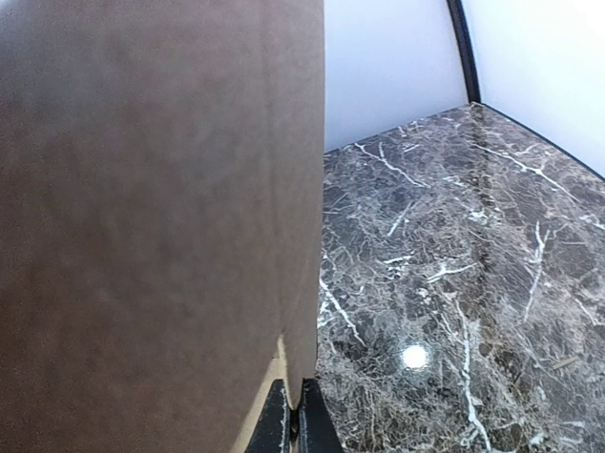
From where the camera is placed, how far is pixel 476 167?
1.734 ft

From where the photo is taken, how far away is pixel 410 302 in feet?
1.246

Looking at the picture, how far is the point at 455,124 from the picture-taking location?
2.221 feet

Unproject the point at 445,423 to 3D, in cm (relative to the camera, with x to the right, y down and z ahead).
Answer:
(13.7, 18.7, 25.2)

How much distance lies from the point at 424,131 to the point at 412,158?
4.98 inches

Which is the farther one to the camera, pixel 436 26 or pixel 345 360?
pixel 436 26

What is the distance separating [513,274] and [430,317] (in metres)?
0.121

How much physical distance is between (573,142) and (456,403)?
526 mm

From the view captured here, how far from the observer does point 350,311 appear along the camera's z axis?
0.404 metres

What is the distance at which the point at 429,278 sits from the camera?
0.395m

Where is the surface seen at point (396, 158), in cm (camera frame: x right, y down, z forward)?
(19.5, -14.0, 65.1)

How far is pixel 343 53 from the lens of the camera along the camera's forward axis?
699 mm

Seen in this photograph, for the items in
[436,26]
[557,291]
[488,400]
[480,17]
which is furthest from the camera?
[436,26]

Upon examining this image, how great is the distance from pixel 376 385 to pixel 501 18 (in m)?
0.725

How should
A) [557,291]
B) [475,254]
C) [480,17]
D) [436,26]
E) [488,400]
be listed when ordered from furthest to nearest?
[436,26] → [480,17] → [475,254] → [557,291] → [488,400]

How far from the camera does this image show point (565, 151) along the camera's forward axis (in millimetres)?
488

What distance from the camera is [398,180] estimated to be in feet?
1.925

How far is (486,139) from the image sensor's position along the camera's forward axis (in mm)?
582

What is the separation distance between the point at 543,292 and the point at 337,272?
0.926 ft

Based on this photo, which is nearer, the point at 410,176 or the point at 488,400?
the point at 488,400

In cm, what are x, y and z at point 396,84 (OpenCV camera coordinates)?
(23.9, -35.8, 75.2)

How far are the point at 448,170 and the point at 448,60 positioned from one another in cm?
38.9

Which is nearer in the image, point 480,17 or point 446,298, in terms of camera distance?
point 446,298
